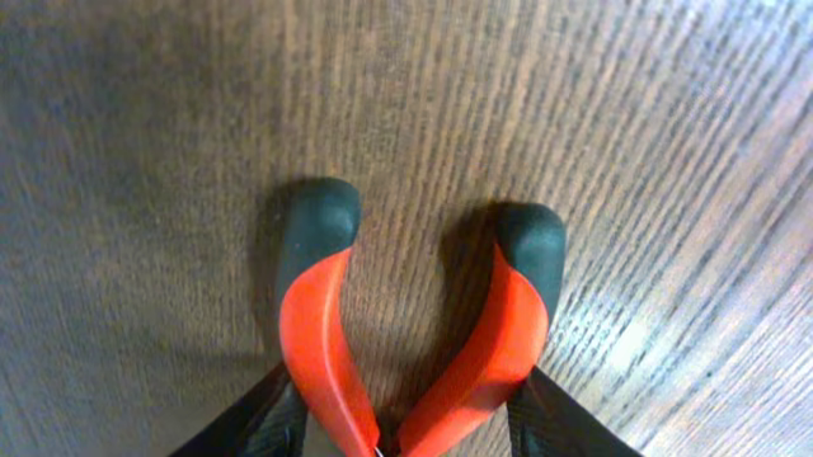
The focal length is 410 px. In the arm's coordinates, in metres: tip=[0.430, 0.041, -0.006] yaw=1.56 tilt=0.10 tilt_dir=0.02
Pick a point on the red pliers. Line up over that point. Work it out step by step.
Red pliers: pixel (487, 373)
Going straight down, the gripper lands at: (402, 368)
Gap right in the picture ≈ 0.017 m
Gap up in the picture ≈ 0.011 m
Picture right, in the arm's axes = (cos(yaw), sin(yaw)) = (cos(1.56), sin(1.56)) = (0.011, 1.000)
Picture up, in the arm's axes = (-sin(yaw), cos(yaw)) = (-1.000, 0.011)
Move = gap right × picture right + gap up × picture up = 0.017 × (0.011, 1.000) + 0.011 × (-1.000, 0.011) = (-0.011, 0.017) m
New position = tip + move = (0.430, 0.041) + (-0.011, 0.017) = (0.419, 0.058) m
Length of the move = √((-0.011)² + 0.017²) = 0.02025 m
Already lined up (within 0.02 m)? 0.02025 ≥ 0.02, so no
